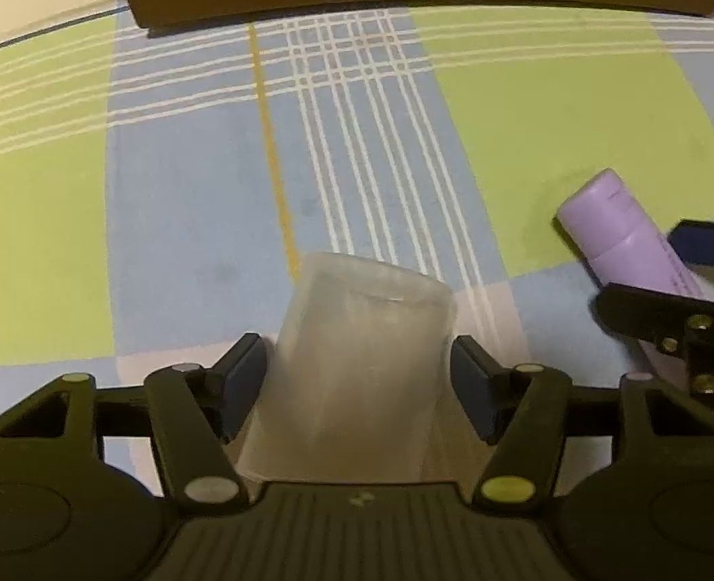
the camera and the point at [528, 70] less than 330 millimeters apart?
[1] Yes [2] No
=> 1
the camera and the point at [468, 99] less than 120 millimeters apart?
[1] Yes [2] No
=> 2
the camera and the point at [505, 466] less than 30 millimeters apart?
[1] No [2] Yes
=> 1
